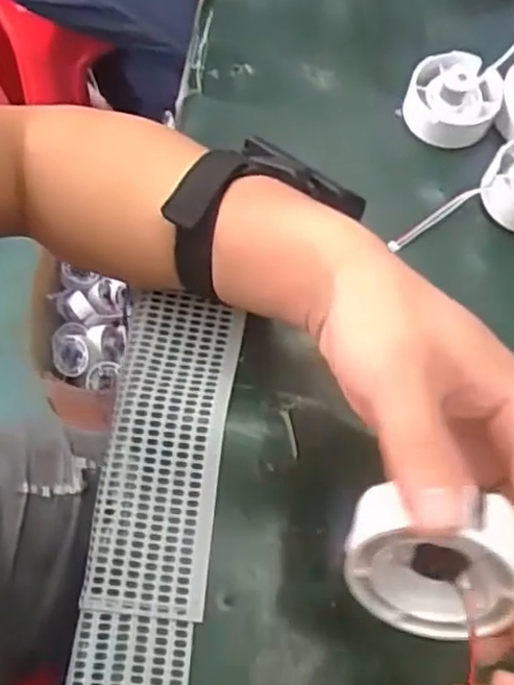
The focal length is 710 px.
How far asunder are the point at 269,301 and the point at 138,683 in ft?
0.589

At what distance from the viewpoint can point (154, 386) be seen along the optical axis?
1.230 feet

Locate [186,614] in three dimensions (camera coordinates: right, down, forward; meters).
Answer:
(-0.033, 0.125, 0.327)

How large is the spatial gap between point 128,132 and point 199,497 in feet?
0.622

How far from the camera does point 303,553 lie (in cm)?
34.3

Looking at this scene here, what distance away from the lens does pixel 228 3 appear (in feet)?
1.755

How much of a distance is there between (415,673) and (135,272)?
0.761ft

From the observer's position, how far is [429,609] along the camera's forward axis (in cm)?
24.6

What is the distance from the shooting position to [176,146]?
14.04 inches

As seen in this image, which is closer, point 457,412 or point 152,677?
point 457,412

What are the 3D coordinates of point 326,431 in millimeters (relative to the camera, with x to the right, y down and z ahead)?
(34, 44, 360)

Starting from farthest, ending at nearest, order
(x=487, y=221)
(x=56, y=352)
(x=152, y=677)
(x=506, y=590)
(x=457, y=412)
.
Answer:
(x=56, y=352), (x=487, y=221), (x=152, y=677), (x=457, y=412), (x=506, y=590)

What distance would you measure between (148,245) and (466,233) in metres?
0.187

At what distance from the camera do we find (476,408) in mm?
247

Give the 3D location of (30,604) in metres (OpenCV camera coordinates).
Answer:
(-0.165, 0.191, 0.512)

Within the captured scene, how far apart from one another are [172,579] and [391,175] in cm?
26.7

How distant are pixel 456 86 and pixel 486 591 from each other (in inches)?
12.33

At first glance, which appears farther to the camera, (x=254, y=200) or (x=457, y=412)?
(x=254, y=200)

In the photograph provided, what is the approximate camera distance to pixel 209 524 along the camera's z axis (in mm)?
345

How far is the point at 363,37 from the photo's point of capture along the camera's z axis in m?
0.551

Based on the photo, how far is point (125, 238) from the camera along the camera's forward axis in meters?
0.358

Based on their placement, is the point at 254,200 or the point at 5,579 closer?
the point at 254,200

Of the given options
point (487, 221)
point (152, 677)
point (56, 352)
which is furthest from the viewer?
point (56, 352)
